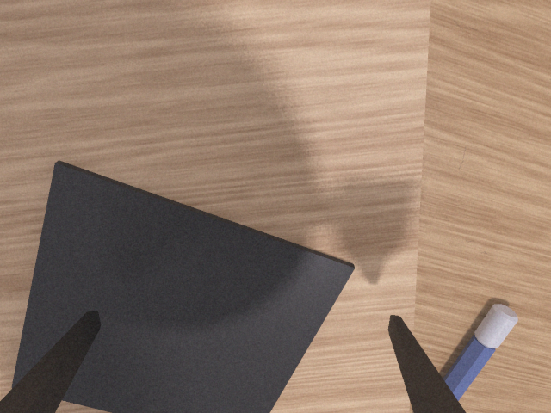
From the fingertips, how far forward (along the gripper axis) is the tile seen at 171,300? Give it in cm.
1.3 cm
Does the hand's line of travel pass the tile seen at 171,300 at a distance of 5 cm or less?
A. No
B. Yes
B.
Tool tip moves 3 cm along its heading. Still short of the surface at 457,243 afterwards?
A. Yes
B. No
B.
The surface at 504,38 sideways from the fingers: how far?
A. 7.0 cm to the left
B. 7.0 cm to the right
B.
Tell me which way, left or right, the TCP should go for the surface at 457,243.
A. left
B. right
B.
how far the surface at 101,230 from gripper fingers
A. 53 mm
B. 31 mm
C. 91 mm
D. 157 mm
A.
